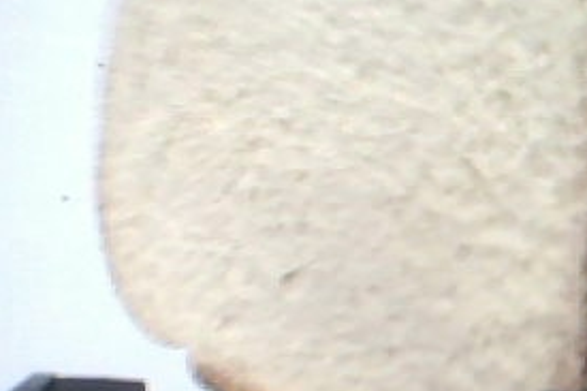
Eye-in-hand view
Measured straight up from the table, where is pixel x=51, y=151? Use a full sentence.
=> Pixel x=51, y=151 is 0.0 centimeters above the table.
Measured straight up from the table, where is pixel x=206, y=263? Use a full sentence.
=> Pixel x=206, y=263 is 6.9 centimeters above the table.
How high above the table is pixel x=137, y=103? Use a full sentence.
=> Measured up from the table, pixel x=137, y=103 is at 7.3 centimeters.
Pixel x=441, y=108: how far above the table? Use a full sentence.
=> Pixel x=441, y=108 is 6.7 centimeters above the table.
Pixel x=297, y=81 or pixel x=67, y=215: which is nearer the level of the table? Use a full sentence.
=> Of pixel x=297, y=81 and pixel x=67, y=215, pixel x=67, y=215 is lower.
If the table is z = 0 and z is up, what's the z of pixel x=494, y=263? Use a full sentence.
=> Relative to the table, the height of pixel x=494, y=263 is 6.5 centimeters.
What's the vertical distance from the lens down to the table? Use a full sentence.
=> The lens's height over the table is 18.6 centimeters.
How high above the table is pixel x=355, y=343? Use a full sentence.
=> Relative to the table, the height of pixel x=355, y=343 is 6.4 centimeters.
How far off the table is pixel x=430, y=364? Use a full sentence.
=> Pixel x=430, y=364 is 6.4 centimeters above the table.
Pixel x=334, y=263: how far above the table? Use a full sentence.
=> Measured up from the table, pixel x=334, y=263 is at 6.6 centimeters.
